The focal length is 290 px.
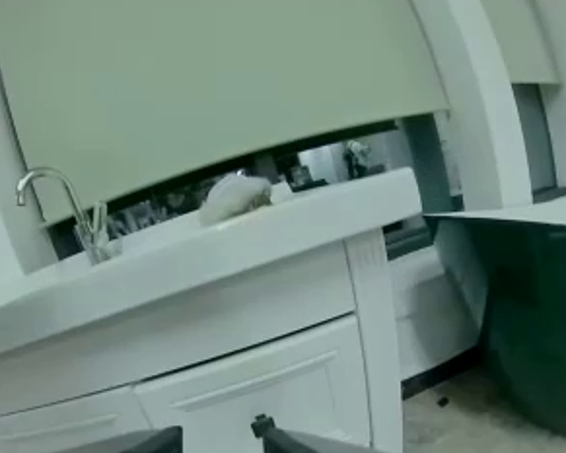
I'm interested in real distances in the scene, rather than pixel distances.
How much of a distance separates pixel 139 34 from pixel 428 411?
5.248 ft

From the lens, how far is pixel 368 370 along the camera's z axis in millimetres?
358

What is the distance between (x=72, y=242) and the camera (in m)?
0.939

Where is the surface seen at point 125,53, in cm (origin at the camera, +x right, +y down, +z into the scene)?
(-48.6, -60.1, 84.9)

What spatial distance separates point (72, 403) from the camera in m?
0.264

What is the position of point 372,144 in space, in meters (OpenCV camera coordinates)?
(0.495, -0.454, 1.660)

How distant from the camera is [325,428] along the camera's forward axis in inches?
13.90

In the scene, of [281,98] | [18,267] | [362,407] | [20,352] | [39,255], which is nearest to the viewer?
[20,352]

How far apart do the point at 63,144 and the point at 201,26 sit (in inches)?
23.91

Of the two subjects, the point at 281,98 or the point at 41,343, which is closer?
the point at 41,343

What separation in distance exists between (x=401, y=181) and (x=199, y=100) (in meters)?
0.809

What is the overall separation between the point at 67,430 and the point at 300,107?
105.9 cm

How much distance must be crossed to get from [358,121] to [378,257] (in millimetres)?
840

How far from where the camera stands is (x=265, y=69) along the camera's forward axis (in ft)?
3.178

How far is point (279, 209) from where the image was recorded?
0.913 ft

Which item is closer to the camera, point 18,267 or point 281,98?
point 18,267

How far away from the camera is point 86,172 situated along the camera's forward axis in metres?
0.837

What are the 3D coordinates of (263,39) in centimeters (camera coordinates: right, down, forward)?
(-4.4, -64.0, 96.3)

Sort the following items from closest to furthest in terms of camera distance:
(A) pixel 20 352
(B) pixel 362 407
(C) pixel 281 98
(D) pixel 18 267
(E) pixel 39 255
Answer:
(A) pixel 20 352 < (B) pixel 362 407 < (D) pixel 18 267 < (E) pixel 39 255 < (C) pixel 281 98

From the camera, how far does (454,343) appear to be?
0.972 m

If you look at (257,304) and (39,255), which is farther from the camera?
(39,255)

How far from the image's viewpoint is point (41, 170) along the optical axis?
532 millimetres

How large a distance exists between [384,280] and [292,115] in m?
0.786
